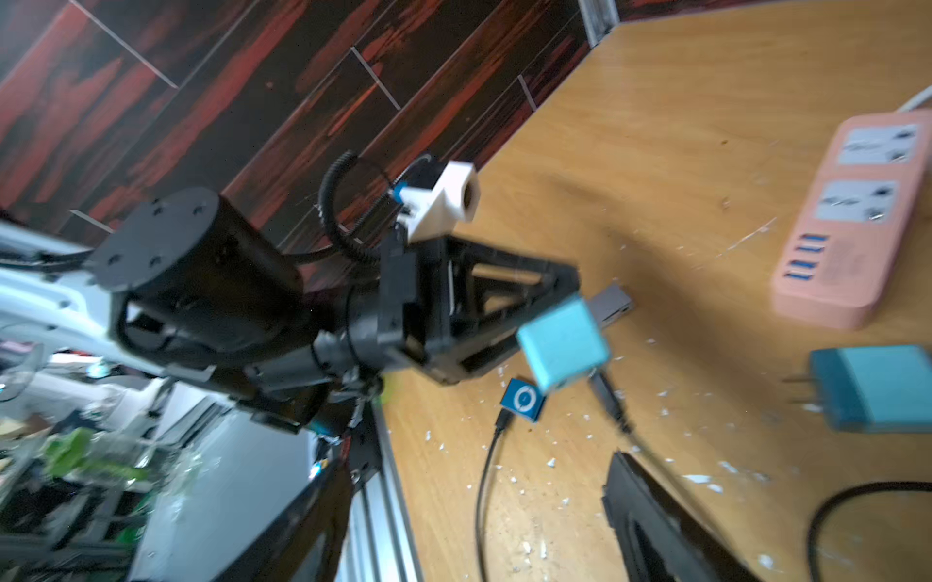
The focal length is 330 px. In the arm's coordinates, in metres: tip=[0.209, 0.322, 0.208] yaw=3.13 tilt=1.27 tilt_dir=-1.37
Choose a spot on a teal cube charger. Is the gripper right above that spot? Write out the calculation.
Teal cube charger: at (562, 342)
Spot straight below the gripper: (644, 551)
Error right in the image ≈ 0.022 m, after correcting for the viewing angle (in raw pixels, the point is left of the landing spot)
Error up in the image ≈ 0.055 m
Image right, in the arm's axes = (cos(yaw), sin(yaw)) = (cos(3.13), sin(3.13)) = (-1.000, 0.012)
Image up, in the arm's axes = (-sin(yaw), cos(yaw)) = (-0.012, -1.000)
Move = error right × image right + error up × image up = 0.022 × (-1.000, 0.012) + 0.055 × (-0.012, -1.000) = (-0.023, -0.055) m
New position = tip + move = (0.209, 0.322) + (-0.023, -0.055) = (0.186, 0.267) m
Distance to move = √((-0.023)² + (-0.055)²) = 0.060 m
Lined up (within 0.02 m)? 0.060 ≥ 0.02, so no
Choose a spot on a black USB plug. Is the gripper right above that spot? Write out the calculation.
Black USB plug: at (605, 397)
Spot straight below the gripper: (644, 551)
Error right in the image ≈ 0.002 m
Error up in the image ≈ 0.099 m
Image right, in the arm's axes = (cos(yaw), sin(yaw)) = (cos(3.13), sin(3.13)) = (-1.000, 0.012)
Image up, in the arm's axes = (-sin(yaw), cos(yaw)) = (-0.012, -1.000)
Move = error right × image right + error up × image up = 0.002 × (-1.000, 0.012) + 0.099 × (-0.012, -1.000) = (-0.003, -0.099) m
New position = tip + move = (0.209, 0.322) + (-0.003, -0.099) = (0.206, 0.223) m
Distance to move = √((-0.003)² + (-0.099)²) = 0.099 m
Lined up (within 0.02 m)? 0.099 ≥ 0.02, so no
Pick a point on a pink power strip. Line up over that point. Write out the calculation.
Pink power strip: at (853, 222)
Spot straight below the gripper: (644, 551)
Error right in the image ≈ 0.193 m
Error up in the image ≈ 0.153 m
Image right, in the arm's axes = (cos(yaw), sin(yaw)) = (cos(3.13), sin(3.13)) = (-1.000, 0.012)
Image up, in the arm's axes = (-sin(yaw), cos(yaw)) = (-0.012, -1.000)
Move = error right × image right + error up × image up = 0.193 × (-1.000, 0.012) + 0.153 × (-0.012, -1.000) = (-0.195, -0.151) m
New position = tip + move = (0.209, 0.322) + (-0.195, -0.151) = (0.014, 0.171) m
Distance to move = √((-0.195)² + (-0.151)²) = 0.247 m
Already lined up (within 0.02 m)? 0.247 ≥ 0.02, so no
